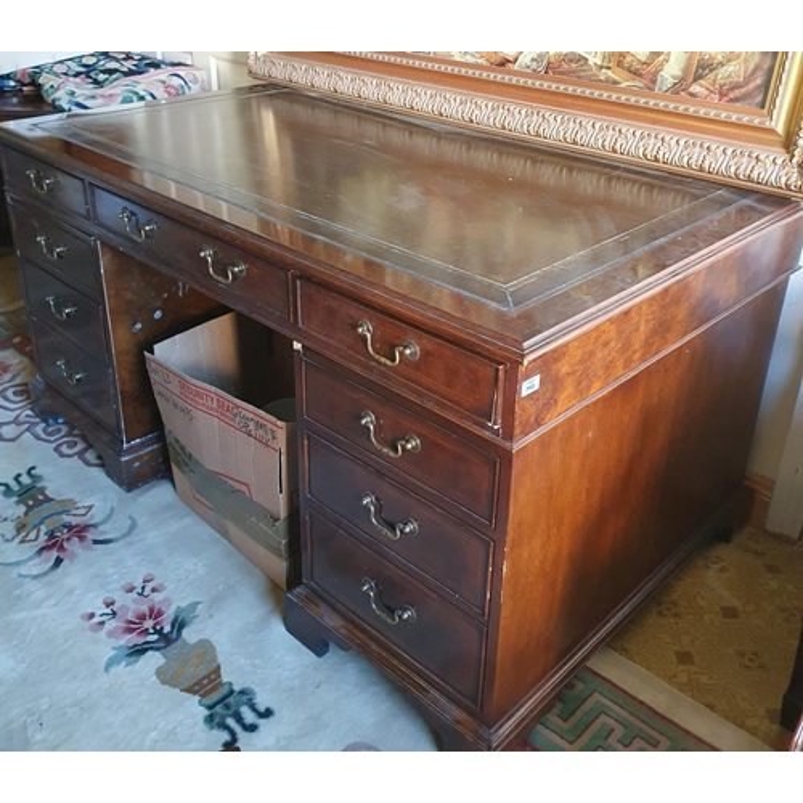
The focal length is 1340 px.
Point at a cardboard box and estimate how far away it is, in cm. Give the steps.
Position in the image: (232, 436)
Endpoints: (206, 323), (277, 583)
Apparent size = sqrt((277 - 206)**2 + (583 - 323)**2) = 270 px
Actual size ~ 50.5 cm
Distance = focal length * actual size / apparent size = 1340 * 50.5 / 270 = 250.6 cm
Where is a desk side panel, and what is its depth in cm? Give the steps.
Position in the image: (622, 498)
Endpoints: (484, 713), (782, 283)
Apparent size = sqrt((782 - 484)**2 + (713 - 283)**2) = 523 px
Actual size ~ 83.2 cm
Distance = focal length * actual size / apparent size = 1340 * 83.2 / 523 = 213.2 cm
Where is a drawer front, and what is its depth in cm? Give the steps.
Position in the image: (407, 350)
Endpoints: (301, 301), (500, 405)
Apparent size = sqrt((500 - 301)**2 + (405 - 301)**2) = 225 px
Actual size ~ 31.1 cm
Distance = focal length * actual size / apparent size = 1340 * 31.1 / 225 = 185.2 cm
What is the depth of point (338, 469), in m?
2.11
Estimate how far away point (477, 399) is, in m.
1.79
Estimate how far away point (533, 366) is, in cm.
173.8
